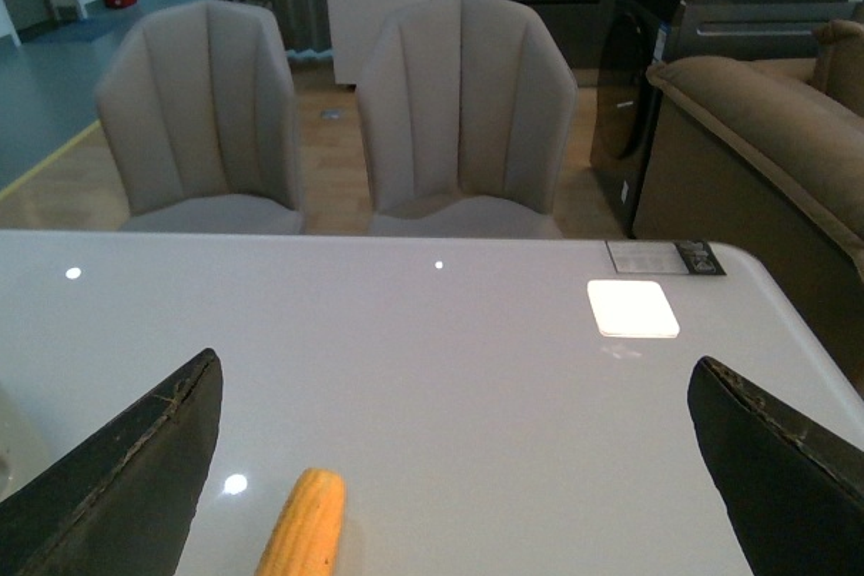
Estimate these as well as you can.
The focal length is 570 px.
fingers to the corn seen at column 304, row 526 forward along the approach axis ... 6.2 inches.
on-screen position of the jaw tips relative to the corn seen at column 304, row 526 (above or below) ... Above.
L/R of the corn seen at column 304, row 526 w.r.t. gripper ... Left.
